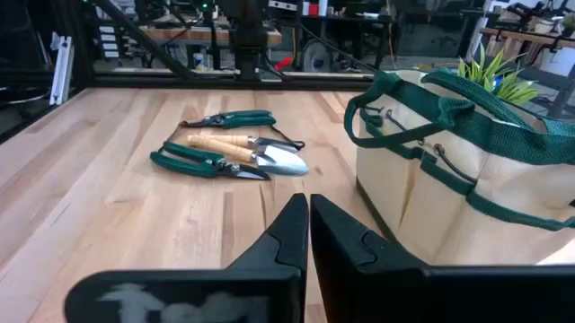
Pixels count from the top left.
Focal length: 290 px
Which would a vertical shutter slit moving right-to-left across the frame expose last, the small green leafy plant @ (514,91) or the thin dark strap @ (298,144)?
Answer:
the thin dark strap
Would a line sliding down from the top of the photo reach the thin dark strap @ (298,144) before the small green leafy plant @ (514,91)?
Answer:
no
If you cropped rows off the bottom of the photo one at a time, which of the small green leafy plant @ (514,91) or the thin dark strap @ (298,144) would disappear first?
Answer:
the thin dark strap
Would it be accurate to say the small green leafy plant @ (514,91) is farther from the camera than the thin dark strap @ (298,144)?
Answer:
no
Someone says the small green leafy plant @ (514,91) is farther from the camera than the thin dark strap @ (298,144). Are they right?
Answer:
no
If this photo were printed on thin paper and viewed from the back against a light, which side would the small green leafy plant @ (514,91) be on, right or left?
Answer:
left
